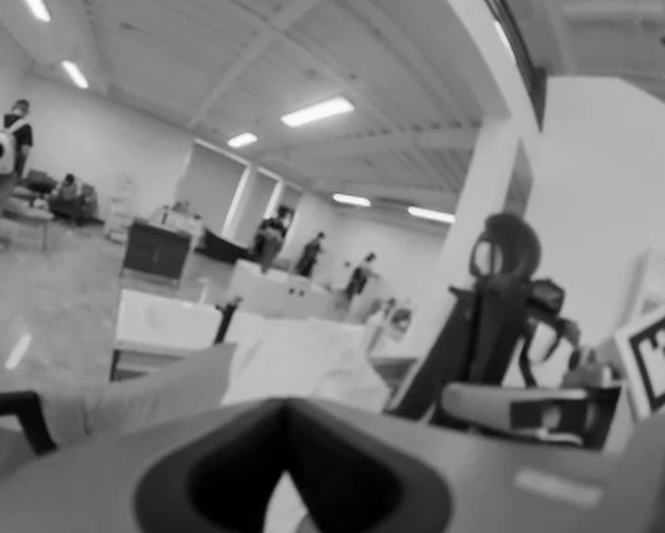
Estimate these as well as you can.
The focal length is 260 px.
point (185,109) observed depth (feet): 13
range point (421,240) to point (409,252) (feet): 1
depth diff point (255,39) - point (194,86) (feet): -4
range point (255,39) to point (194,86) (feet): 6
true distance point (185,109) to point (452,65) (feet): 15
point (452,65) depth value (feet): 6
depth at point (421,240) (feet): 16
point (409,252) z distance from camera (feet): 16
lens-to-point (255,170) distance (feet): 16
